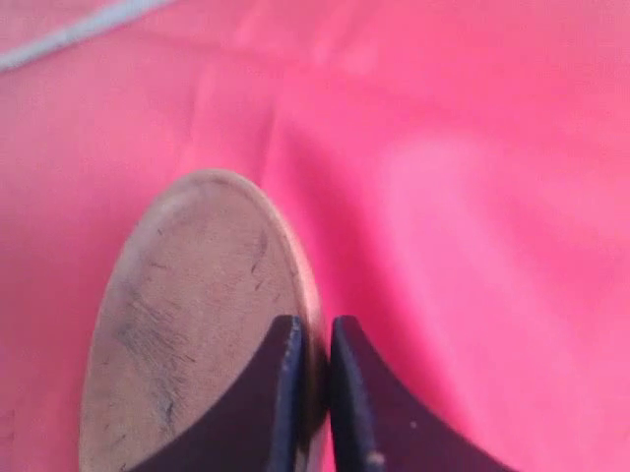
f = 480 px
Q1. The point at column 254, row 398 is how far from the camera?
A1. 7.9 centimetres

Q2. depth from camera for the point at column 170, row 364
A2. 16.3 centimetres

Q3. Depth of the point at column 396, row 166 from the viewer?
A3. 23.7 centimetres

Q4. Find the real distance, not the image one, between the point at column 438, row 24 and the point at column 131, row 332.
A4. 21.1 centimetres

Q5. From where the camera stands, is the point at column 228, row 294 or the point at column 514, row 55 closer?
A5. the point at column 228, row 294

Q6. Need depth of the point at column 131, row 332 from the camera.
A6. 18.2 centimetres

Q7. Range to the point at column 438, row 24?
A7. 25.7 centimetres

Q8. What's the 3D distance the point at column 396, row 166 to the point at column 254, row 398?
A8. 17.5 centimetres

